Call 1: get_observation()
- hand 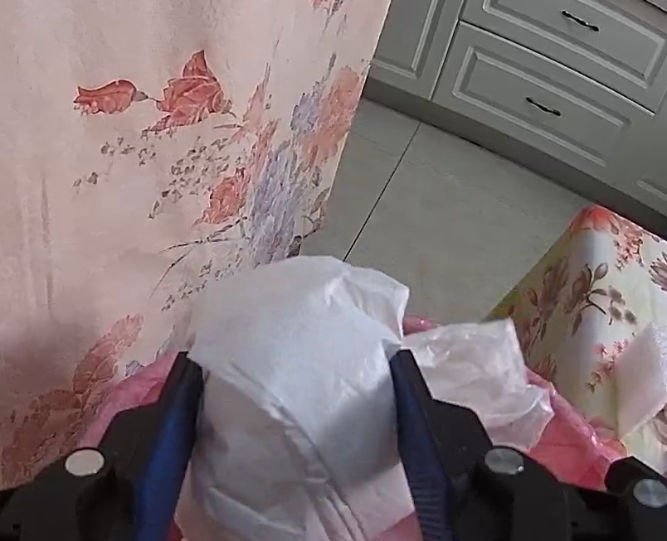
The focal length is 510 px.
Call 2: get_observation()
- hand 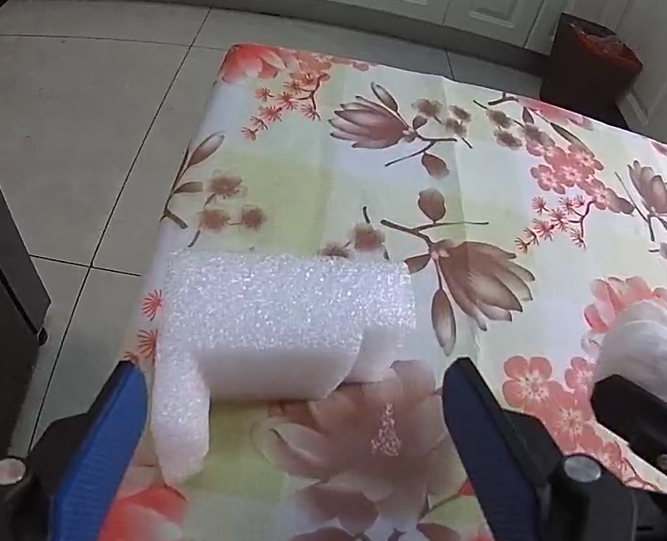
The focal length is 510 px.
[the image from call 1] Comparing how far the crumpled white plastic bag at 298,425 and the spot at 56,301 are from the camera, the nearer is the crumpled white plastic bag at 298,425.
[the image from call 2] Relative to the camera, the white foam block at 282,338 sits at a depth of 15.5 centimeters.
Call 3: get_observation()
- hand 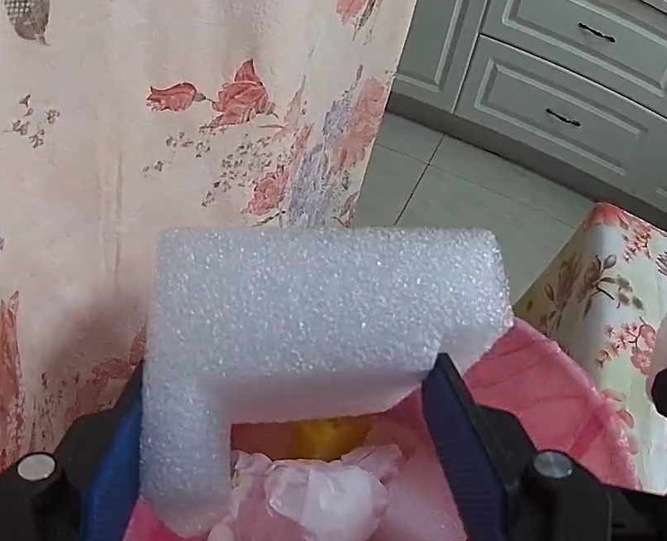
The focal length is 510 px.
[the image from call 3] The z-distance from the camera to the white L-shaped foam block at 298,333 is 10.5 centimeters.
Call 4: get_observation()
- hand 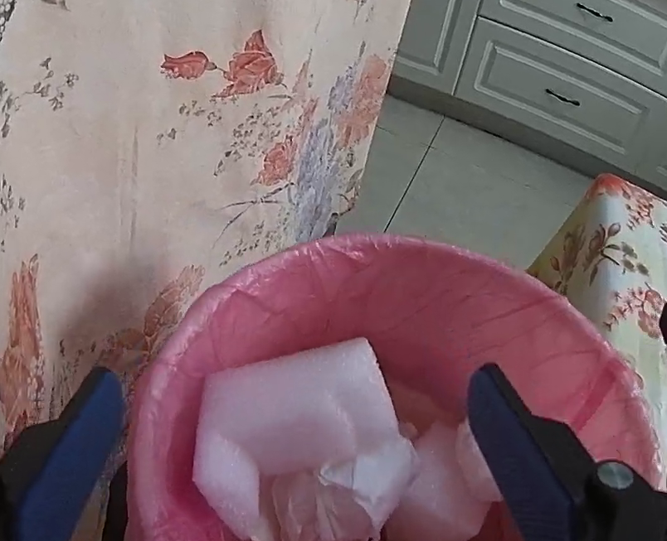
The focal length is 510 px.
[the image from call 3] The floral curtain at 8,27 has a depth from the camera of 13.2 centimeters.
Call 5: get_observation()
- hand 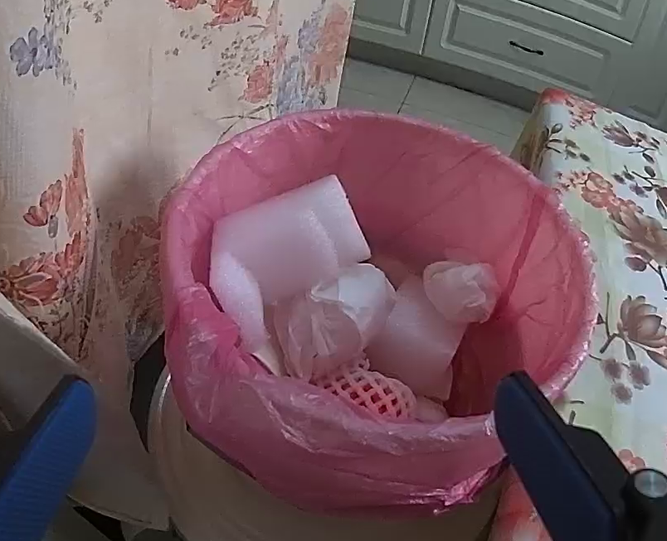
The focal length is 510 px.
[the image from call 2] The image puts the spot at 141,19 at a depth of 137.1 centimeters.
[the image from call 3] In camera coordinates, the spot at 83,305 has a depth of 24.6 centimeters.
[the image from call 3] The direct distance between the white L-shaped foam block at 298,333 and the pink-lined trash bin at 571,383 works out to 19.8 centimeters.
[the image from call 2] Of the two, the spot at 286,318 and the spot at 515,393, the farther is the spot at 515,393.
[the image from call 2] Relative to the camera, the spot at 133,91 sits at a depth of 117.5 centimeters.
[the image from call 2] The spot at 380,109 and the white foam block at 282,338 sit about 19.8 centimeters from each other.
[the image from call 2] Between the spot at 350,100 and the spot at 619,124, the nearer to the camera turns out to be the spot at 350,100.
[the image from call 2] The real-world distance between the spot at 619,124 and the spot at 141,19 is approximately 153.2 centimeters.
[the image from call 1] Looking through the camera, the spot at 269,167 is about 40.8 centimeters away.
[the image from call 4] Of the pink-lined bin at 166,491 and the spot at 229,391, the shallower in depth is the pink-lined bin at 166,491.
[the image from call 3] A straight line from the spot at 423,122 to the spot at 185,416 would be 184.3 centimeters long.
